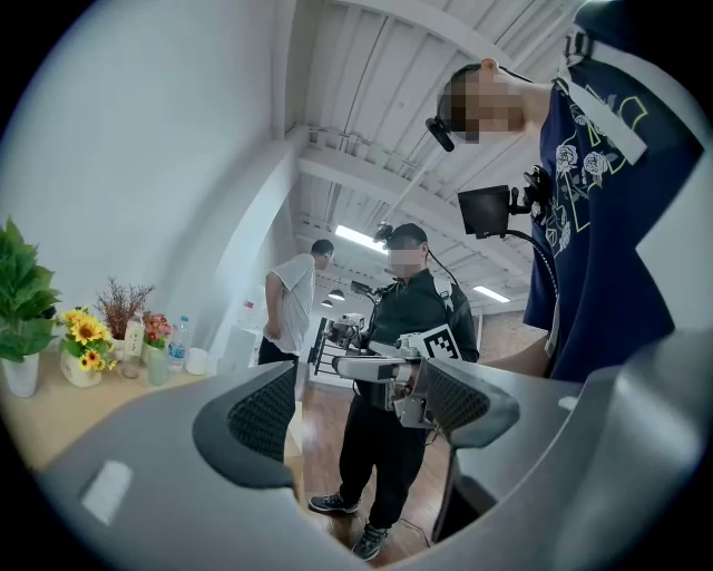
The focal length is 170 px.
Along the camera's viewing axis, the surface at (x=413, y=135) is 1.5 m out.
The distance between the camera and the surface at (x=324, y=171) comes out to 1.8 m.
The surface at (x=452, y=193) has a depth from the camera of 2.1 m.
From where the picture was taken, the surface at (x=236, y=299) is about 1.3 m away.
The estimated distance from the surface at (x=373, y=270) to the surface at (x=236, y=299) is 3.6 m.
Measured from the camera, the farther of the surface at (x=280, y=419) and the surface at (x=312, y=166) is the surface at (x=312, y=166).
